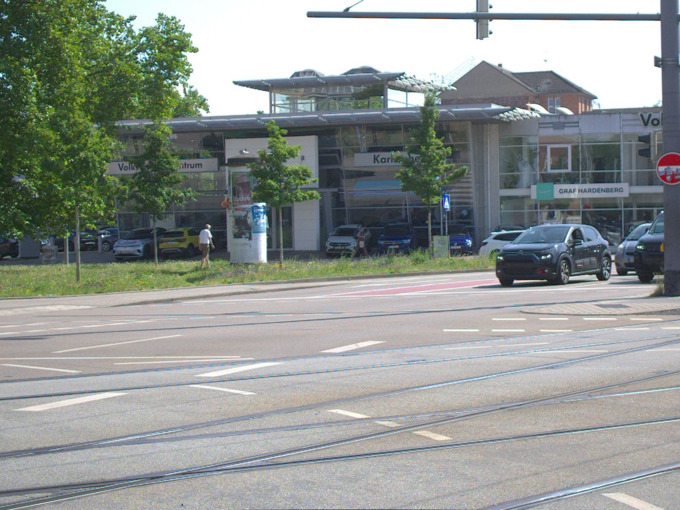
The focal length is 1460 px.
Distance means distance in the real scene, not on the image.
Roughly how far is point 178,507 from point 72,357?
9560 mm

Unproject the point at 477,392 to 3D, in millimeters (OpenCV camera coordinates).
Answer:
(1268, 1255, 13392)

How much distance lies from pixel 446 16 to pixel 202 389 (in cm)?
1777

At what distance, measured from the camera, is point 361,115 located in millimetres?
75291

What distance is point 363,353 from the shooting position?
17606 millimetres

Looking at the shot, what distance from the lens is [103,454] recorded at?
33.3ft

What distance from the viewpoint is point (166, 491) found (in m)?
8.59

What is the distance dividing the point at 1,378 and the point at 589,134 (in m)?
65.3

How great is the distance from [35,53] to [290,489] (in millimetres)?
51438

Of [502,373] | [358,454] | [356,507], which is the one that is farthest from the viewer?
[502,373]

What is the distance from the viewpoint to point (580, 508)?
26.0 ft

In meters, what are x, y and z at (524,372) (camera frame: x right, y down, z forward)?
(1.92, 1.22, 15.13)

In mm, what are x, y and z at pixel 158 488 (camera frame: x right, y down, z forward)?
(-1102, 1413, 8859)

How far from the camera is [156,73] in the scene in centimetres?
5422

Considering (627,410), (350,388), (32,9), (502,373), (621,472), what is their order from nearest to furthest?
(621,472), (627,410), (350,388), (502,373), (32,9)

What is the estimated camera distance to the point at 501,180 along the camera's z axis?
78.2m

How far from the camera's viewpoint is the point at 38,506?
8316 millimetres

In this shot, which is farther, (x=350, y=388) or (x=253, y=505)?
(x=350, y=388)

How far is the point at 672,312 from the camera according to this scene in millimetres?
23570

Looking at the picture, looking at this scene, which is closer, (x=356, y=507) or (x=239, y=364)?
(x=356, y=507)

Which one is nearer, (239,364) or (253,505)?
(253,505)

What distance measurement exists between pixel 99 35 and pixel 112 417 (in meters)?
42.7

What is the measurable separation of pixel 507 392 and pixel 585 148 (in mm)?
64828
